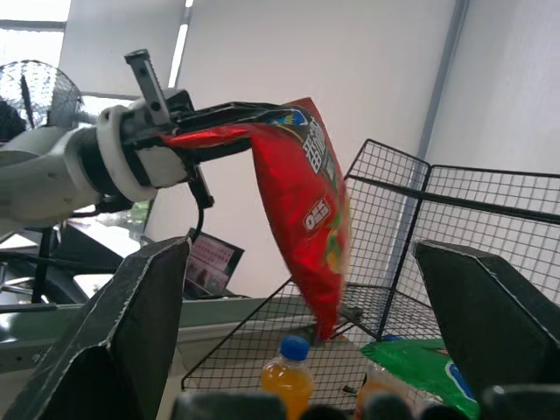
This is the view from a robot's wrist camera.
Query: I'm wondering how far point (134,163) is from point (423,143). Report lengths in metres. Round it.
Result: 0.79 metres.
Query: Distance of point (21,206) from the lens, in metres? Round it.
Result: 0.25 metres.
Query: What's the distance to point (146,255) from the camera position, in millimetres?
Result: 79 millimetres.
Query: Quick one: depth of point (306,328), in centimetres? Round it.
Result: 68 centimetres.
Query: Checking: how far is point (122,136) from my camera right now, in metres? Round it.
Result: 0.23 metres.
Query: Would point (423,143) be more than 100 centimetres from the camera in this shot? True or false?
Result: False.
